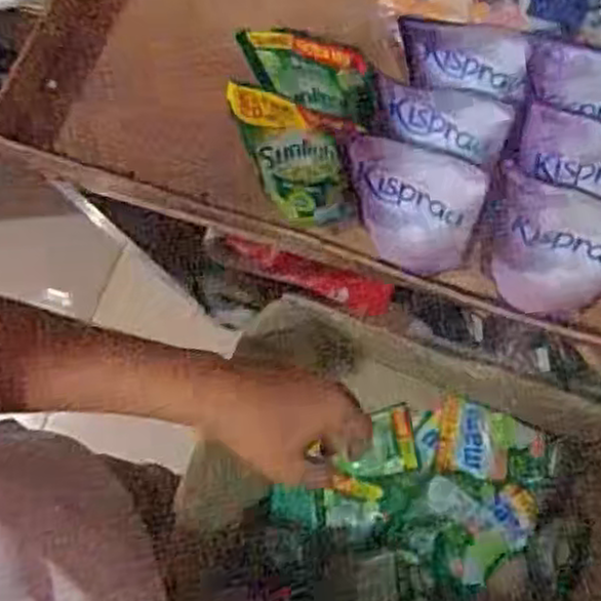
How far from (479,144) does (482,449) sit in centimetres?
46.1

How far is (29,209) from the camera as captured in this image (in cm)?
160.8

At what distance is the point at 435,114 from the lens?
1.733 feet

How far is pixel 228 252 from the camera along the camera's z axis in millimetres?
1158

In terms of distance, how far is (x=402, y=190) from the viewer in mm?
524

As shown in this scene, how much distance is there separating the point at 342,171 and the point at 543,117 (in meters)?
0.164

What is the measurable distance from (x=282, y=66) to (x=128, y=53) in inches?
15.40

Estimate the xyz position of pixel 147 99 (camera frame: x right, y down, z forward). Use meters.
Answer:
(-0.182, -0.249, 0.909)

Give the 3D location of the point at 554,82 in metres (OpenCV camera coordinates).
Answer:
(0.186, -0.160, 0.501)

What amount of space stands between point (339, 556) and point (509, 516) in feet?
0.637

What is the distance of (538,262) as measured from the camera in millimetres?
534

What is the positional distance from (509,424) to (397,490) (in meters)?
0.153

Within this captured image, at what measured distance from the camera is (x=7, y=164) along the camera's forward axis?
1.583m

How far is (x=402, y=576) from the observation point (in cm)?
84.4

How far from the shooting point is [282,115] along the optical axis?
53.9 centimetres

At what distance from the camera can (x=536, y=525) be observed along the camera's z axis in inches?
32.98

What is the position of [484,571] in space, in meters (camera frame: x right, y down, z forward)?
(0.210, 0.297, 0.839)
